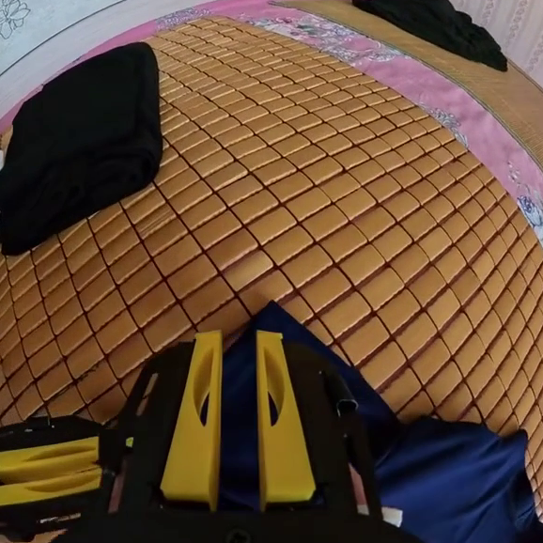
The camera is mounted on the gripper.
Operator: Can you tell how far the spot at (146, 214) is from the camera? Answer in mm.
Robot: Looks like 226 mm.
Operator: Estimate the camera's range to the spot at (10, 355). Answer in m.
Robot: Estimated at 0.170 m.
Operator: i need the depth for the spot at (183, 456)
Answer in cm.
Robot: The camera is 5.4 cm from the spot at (183, 456).
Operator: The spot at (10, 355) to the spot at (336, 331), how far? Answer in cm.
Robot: Estimated: 31.0 cm.
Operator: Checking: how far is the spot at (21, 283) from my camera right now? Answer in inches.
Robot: I'd say 7.9 in.
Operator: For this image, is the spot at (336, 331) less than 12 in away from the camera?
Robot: yep
